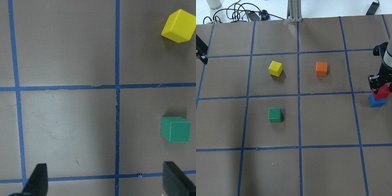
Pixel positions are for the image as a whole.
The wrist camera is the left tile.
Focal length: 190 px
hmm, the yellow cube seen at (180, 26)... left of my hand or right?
right
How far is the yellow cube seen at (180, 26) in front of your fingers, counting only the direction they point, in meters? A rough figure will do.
about 0.26 meters
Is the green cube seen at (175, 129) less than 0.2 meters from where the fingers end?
no
